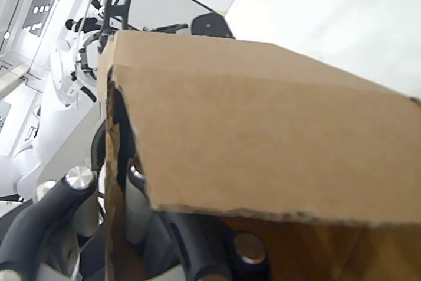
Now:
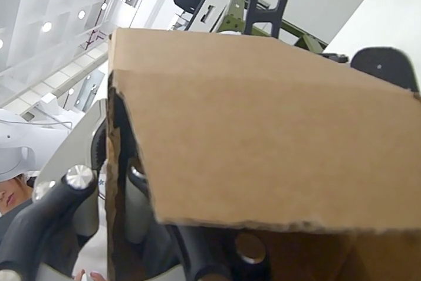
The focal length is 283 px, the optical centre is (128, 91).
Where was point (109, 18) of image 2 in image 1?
[13, 47]
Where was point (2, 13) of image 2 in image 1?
out of view
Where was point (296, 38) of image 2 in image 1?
hidden
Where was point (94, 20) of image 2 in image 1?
out of view
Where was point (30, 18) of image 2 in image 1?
out of view
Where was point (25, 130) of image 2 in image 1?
out of view
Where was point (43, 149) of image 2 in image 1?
out of view
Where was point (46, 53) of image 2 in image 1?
out of view
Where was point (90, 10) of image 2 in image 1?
out of view
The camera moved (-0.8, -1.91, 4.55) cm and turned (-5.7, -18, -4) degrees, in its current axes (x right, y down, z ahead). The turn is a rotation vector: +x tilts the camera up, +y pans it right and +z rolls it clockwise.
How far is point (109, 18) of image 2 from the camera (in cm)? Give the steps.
In image 1: (13, 47)
Lens distortion: small
Corrected for the turn = (13, 47) rotated by (5.7, 18, 4) degrees = (110, 17)
Shift in x = 110 − 109 = 1 px, too small to triangulate
Depth ≈ 653.5 cm
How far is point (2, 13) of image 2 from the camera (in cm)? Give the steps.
In image 1: out of view, so can't triangulate
Depth ≈ 479.5 cm
